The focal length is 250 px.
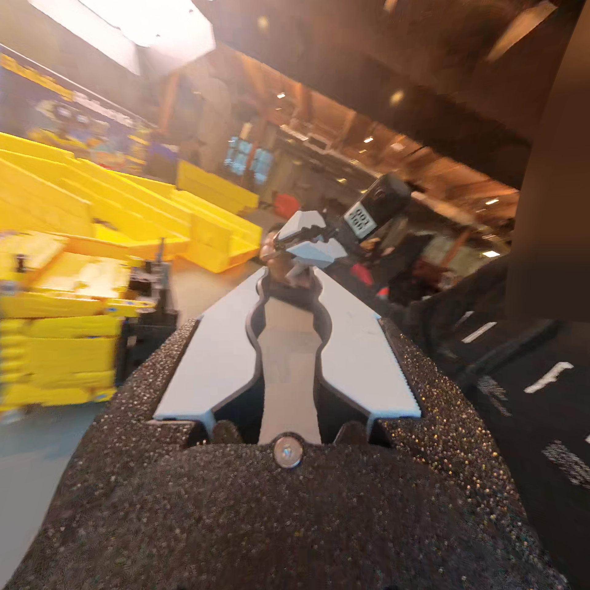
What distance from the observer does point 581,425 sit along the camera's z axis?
156 mm

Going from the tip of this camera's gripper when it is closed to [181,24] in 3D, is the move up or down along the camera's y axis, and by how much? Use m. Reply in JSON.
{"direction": "up", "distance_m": 0.541}

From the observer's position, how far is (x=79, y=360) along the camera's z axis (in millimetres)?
147

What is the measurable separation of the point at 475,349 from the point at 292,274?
203 millimetres

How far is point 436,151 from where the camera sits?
374.2 centimetres

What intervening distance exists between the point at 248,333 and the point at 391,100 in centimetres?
450.6

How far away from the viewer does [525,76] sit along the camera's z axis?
9.367 ft

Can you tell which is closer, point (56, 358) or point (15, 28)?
point (56, 358)

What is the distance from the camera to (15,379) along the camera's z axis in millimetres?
136

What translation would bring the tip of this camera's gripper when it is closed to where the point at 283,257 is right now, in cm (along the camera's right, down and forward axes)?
(-1.5, -3.3, 16.3)

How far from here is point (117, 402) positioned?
6.5 cm

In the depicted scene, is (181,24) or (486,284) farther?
(181,24)

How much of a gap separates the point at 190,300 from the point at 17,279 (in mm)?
274

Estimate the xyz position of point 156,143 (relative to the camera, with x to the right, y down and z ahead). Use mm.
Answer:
(-365, -400, 654)

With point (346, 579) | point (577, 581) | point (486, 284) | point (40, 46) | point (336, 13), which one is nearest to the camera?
point (346, 579)

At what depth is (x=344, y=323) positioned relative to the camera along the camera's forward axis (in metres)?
0.09

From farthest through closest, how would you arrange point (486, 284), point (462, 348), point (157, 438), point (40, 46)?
point (40, 46) → point (486, 284) → point (462, 348) → point (157, 438)

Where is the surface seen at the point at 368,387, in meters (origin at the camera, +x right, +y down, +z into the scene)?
(0.021, 0.026, 0.070)

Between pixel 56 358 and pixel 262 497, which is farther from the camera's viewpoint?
pixel 56 358

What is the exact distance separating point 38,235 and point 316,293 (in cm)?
20.0

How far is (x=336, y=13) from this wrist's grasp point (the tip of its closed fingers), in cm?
439.0

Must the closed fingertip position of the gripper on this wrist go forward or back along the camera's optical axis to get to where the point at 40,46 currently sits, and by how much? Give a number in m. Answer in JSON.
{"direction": "forward", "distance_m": 0.287}

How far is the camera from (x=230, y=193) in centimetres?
99.1

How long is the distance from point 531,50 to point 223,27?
3665 millimetres

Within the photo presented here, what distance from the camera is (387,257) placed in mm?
1351

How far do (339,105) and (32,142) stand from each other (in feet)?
18.44

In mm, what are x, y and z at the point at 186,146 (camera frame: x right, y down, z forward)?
(-359, -490, 819)
